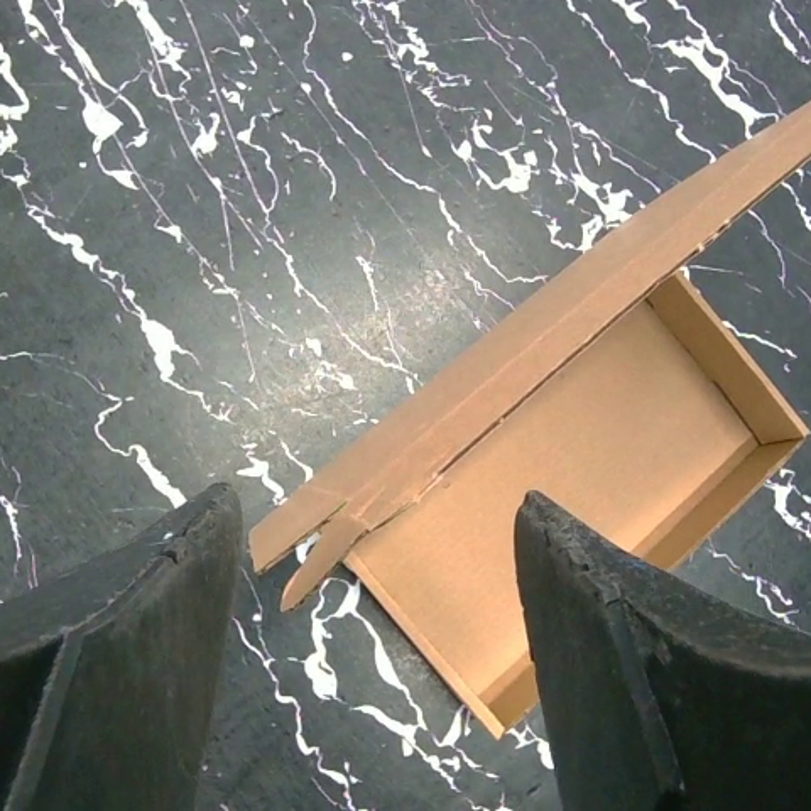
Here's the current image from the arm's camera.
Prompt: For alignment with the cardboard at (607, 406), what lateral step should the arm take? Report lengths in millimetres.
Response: 109 mm right

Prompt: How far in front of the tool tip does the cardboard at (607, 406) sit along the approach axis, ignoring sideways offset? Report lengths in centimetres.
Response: 14.7 cm

